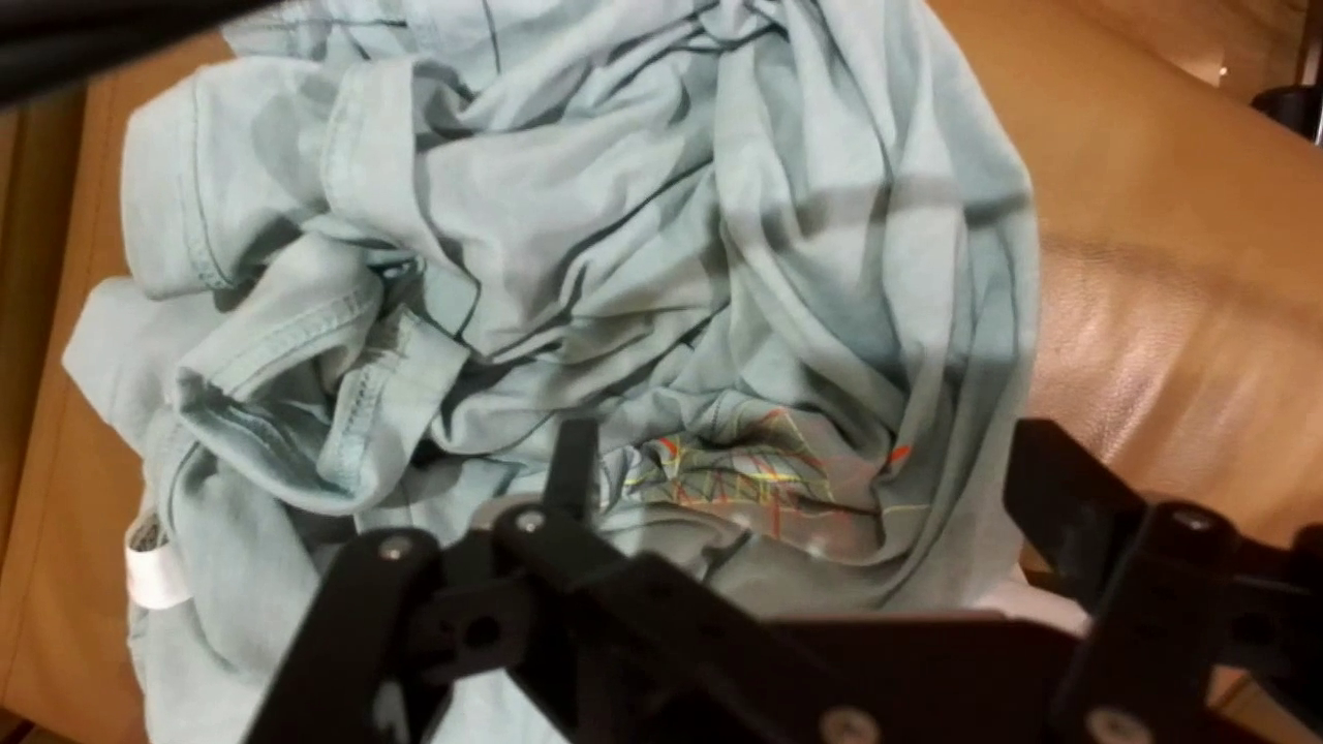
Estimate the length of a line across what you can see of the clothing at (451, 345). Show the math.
True size ~ 30.9 cm
Edge pixels: (86, 398), (1038, 262)
Size in pixels = sqrt((1038 - 86)**2 + (398 - 262)**2) = 962 px
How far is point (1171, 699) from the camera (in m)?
0.072
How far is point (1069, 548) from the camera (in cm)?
13.7
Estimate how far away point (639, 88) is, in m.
0.213
